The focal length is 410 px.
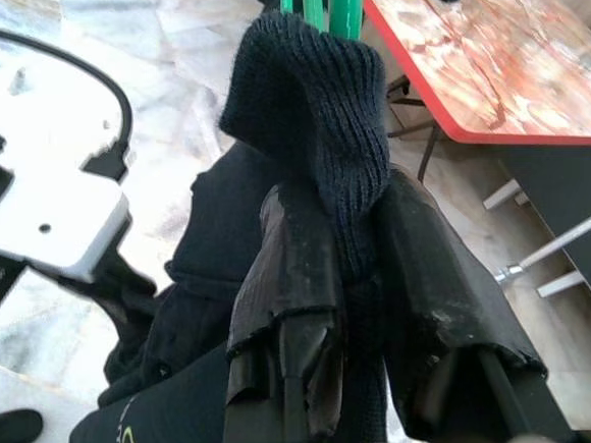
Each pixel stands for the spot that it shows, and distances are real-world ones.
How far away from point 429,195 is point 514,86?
67.0 cm

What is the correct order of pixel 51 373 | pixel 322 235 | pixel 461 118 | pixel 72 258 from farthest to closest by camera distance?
1. pixel 51 373
2. pixel 461 118
3. pixel 72 258
4. pixel 322 235

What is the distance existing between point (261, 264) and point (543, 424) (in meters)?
0.052

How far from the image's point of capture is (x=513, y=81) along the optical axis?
633 mm

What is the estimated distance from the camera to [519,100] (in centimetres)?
60.3

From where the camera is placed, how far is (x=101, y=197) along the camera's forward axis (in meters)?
0.188

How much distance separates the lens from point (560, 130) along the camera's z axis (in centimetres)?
60.5

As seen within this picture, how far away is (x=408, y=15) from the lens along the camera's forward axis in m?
0.614

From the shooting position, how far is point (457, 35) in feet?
2.126

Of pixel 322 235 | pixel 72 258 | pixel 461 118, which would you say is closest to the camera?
pixel 322 235

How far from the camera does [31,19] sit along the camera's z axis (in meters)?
1.214

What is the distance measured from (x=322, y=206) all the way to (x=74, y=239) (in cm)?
14.7

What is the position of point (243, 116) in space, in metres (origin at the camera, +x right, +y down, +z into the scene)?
(-0.011, -0.022, 0.084)

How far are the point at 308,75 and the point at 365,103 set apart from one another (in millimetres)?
10

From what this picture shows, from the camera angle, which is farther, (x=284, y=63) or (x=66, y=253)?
(x=66, y=253)

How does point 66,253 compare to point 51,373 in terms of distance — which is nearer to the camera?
point 66,253

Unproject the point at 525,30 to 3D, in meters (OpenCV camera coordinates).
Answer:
(0.462, -0.385, 0.809)

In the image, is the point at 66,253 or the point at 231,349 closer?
the point at 231,349

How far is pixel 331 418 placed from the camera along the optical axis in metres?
0.071

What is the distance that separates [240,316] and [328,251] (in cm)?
1.7

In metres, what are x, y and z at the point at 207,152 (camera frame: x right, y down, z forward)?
(-0.258, -0.202, 1.194)

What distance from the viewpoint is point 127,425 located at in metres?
0.192

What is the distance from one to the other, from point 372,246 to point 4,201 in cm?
18.9
